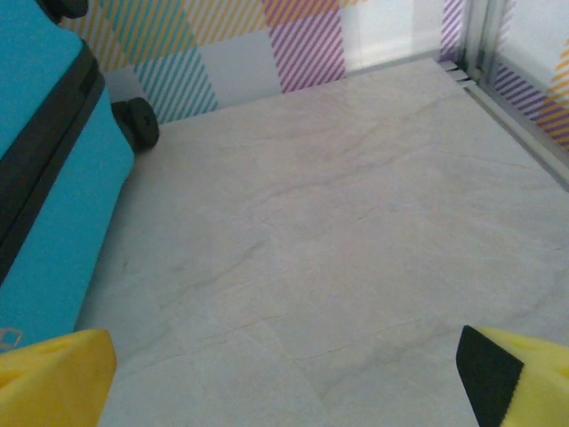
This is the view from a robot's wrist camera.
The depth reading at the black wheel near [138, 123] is 40.2 cm.
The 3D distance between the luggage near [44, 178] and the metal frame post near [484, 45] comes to 48.7 cm.
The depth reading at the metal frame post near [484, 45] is 42.4 cm.
